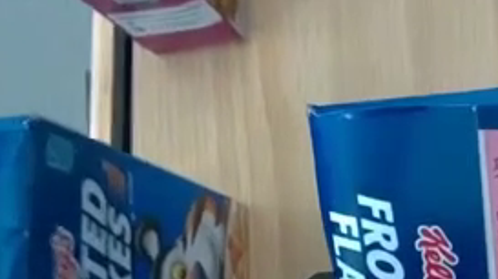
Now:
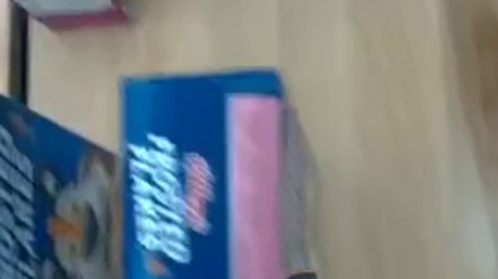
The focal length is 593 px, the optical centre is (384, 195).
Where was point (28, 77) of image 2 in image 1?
[131, 113]
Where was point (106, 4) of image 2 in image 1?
[215, 20]
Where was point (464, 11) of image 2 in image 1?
out of view
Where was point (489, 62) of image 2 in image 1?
out of view
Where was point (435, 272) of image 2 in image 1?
out of view
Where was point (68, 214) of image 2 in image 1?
out of view
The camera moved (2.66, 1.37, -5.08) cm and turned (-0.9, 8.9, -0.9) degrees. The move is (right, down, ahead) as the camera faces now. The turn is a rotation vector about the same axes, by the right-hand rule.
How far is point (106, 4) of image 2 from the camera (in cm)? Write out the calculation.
Same point in image 1: (215, 20)
Lens distortion: small
Without the rotation = (215, 20) rotated by (0.9, -8.9, 0.9) degrees = (112, -4)
Disparity in y = -4 - 4 = -8 px, too small to triangulate
Depth by eye ~ 25.7 cm
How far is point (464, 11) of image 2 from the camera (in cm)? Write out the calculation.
Same point in image 1: out of view, so can't triangulate
Depth by eye ~ 33.5 cm
